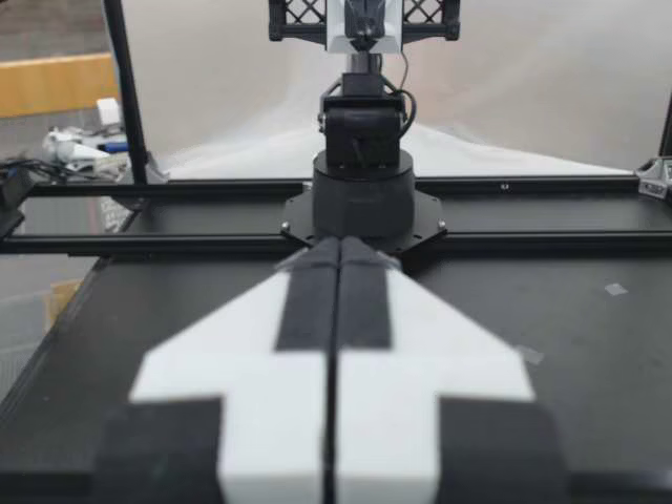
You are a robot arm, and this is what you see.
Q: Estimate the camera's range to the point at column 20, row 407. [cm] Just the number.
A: 58.9
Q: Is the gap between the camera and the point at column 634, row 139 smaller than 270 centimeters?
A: Yes
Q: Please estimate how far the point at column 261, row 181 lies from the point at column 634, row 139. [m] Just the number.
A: 0.608
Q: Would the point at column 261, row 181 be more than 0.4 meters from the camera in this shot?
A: Yes
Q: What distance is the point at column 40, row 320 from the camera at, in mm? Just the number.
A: 725
